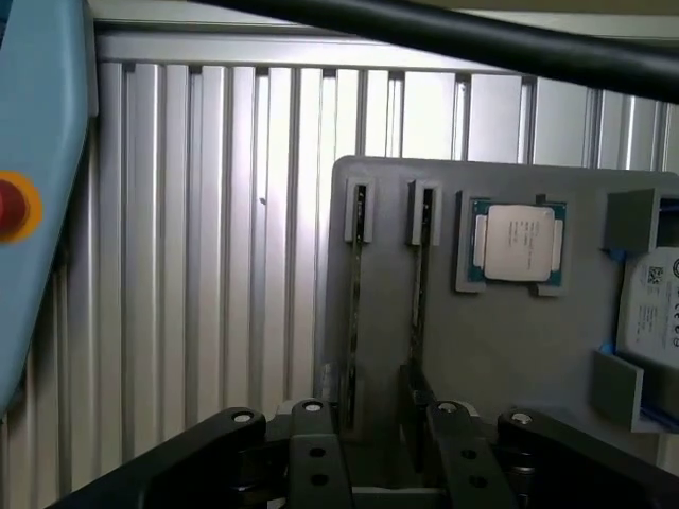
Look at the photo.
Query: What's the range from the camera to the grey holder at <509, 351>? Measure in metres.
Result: That's 0.248 metres.
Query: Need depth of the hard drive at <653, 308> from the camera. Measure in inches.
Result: Close to 8.5 inches.
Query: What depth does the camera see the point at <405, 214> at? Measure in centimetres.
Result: About 24.3 centimetres.
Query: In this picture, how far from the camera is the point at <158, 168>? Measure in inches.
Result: Roughly 9.9 inches.
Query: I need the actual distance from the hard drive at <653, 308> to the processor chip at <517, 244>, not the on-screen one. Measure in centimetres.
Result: It comes to 7.5 centimetres.
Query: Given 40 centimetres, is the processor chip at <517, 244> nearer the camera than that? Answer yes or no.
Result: Yes.
